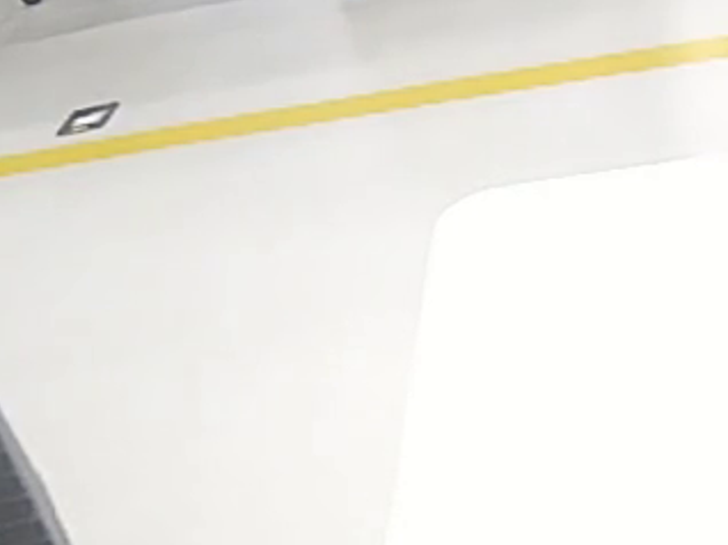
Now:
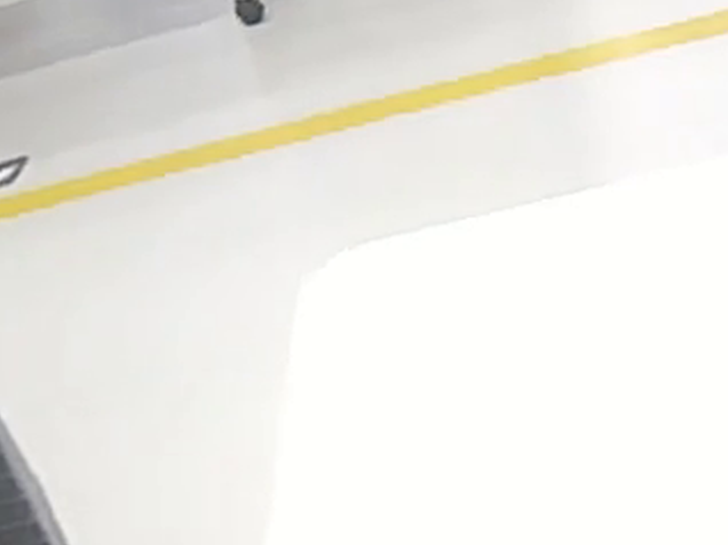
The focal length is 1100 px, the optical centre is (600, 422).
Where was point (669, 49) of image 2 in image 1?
out of view
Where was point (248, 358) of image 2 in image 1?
[319, 317]
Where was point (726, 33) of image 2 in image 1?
out of view
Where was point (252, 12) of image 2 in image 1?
out of view
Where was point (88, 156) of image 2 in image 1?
[176, 108]
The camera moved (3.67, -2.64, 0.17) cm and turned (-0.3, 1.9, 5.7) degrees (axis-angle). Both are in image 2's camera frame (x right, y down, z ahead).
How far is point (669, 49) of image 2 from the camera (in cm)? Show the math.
Same point in image 1: out of view, so can't triangulate
Depth by eye ≈ 203.8 cm
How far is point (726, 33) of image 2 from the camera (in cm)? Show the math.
Same point in image 1: out of view, so can't triangulate
Depth by eye ≈ 202.4 cm
